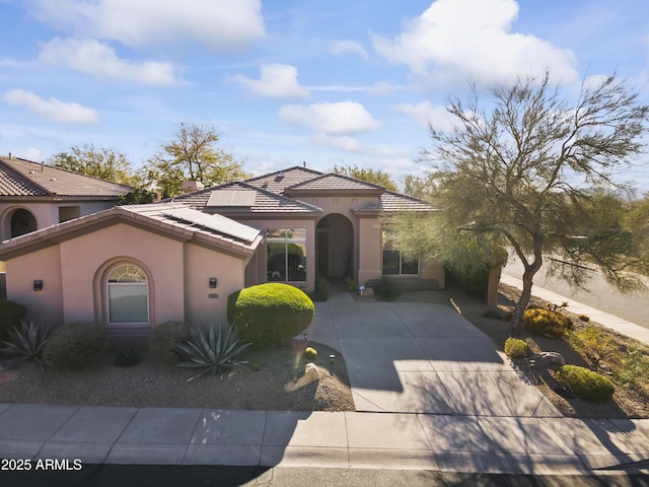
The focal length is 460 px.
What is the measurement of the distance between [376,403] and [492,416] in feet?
7.68

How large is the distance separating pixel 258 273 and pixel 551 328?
1023cm

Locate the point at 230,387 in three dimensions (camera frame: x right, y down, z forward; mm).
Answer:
(-1992, 3047, 9703)

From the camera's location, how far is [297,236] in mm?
18641

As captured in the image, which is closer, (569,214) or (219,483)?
(219,483)

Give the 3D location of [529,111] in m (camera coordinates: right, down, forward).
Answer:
(5.63, -3.63, 12.52)

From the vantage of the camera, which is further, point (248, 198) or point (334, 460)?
point (248, 198)

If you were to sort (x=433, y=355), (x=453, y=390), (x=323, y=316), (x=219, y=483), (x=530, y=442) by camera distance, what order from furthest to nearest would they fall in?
1. (x=323, y=316)
2. (x=433, y=355)
3. (x=453, y=390)
4. (x=530, y=442)
5. (x=219, y=483)

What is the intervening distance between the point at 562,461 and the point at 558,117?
864cm

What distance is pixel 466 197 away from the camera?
12742 mm

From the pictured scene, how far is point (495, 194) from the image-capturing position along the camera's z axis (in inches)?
496

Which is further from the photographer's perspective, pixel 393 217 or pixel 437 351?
pixel 393 217

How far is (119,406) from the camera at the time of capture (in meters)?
9.07

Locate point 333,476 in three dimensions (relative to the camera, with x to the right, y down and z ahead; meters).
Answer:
(0.14, 3.69, 7.25)

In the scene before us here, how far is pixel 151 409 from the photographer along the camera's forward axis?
29.5 feet

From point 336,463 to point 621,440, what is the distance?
5.48 m

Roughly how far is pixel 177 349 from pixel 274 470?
415 cm

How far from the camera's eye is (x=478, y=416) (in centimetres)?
926

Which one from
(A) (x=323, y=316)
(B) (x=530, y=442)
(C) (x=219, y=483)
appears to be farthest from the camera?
(A) (x=323, y=316)

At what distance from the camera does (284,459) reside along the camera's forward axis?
7598 millimetres

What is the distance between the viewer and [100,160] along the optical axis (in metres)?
46.2

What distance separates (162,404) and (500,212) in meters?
9.70

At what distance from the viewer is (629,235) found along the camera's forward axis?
11734 mm
